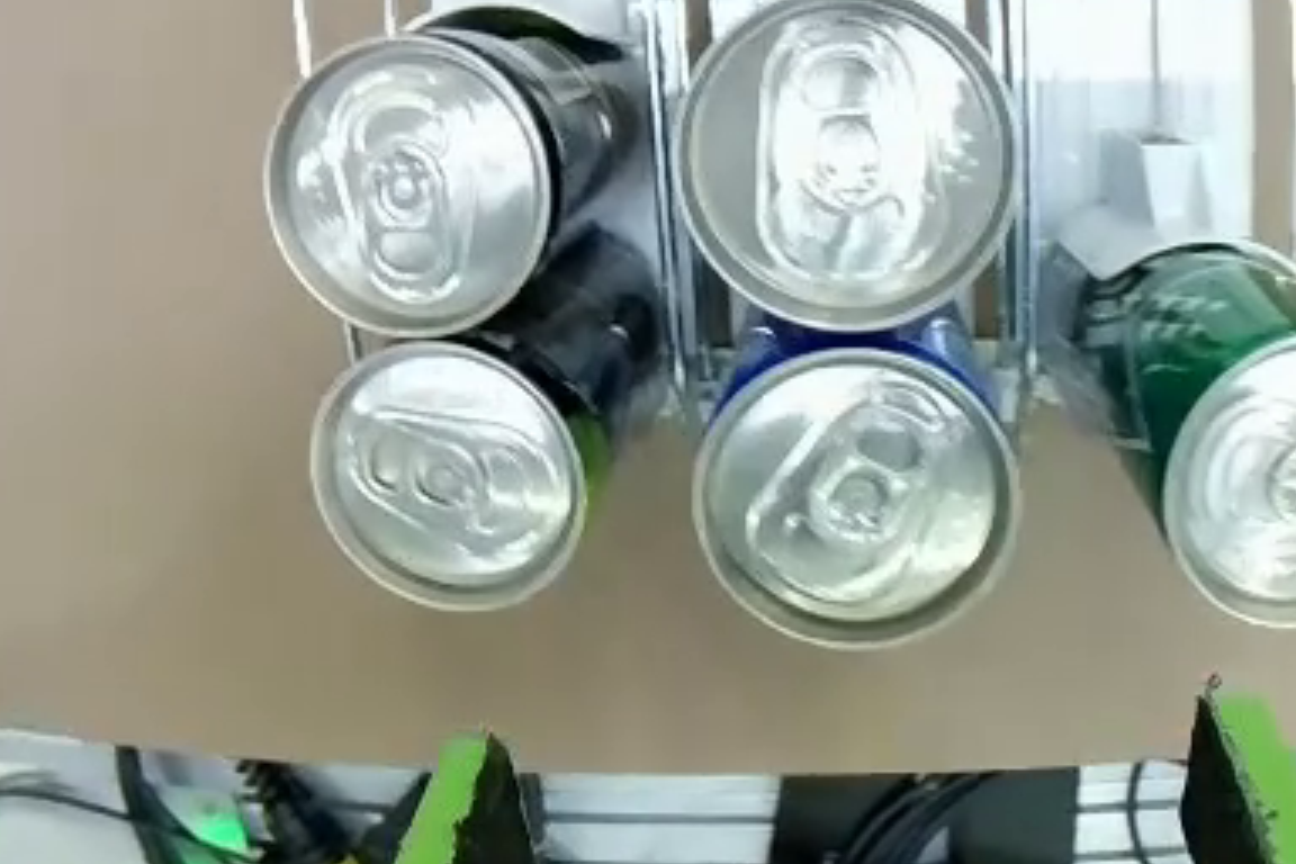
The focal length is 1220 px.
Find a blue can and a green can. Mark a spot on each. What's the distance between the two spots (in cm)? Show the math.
Blue can: at (855, 470), depth ~ 19.1 cm
Green can: at (1277, 430), depth ~ 18.4 cm
Difference across the image ~ 6.8 cm
Depth difference = 19.1 - 18.4 = 0.7 cm
Total distance = sqrt(difference across the image**2 + depth difference**2) = sqrt(6.8**2 + 0.7**2) = 6.8 cm
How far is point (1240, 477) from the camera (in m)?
0.187
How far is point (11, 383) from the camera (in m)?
0.353
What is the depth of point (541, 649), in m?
0.369
